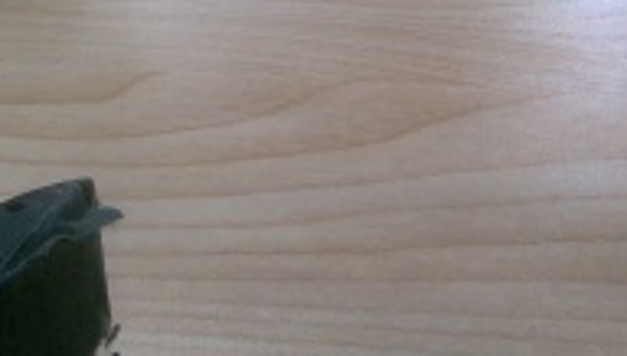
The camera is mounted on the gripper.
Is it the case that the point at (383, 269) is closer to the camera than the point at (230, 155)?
yes
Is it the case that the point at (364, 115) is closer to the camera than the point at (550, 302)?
no
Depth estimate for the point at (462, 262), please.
approximately 5.6 in
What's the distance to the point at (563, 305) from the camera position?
approximately 5.2 in
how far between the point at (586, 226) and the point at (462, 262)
approximately 1.0 in
